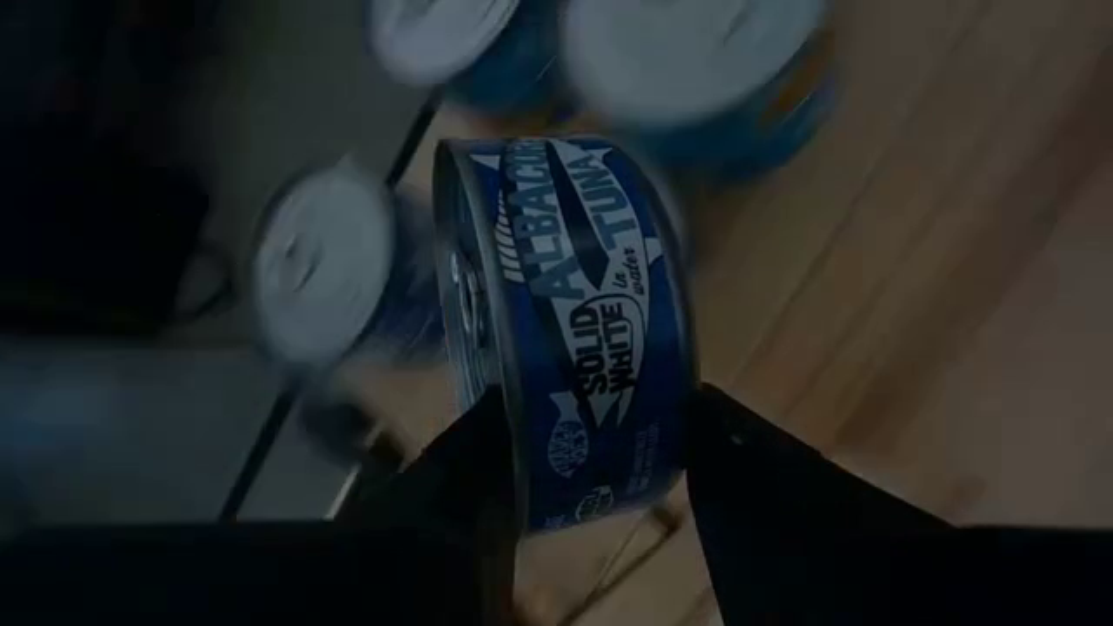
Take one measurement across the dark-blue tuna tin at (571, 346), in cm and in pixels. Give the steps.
Physical size ≈ 6.9 cm
Edges: (537, 140), (600, 517)
Apparent size = √((600 − 537)² + (517 − 140)²) = 382 px
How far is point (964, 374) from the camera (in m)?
0.29
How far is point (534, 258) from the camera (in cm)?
8.7
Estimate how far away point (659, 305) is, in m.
0.09
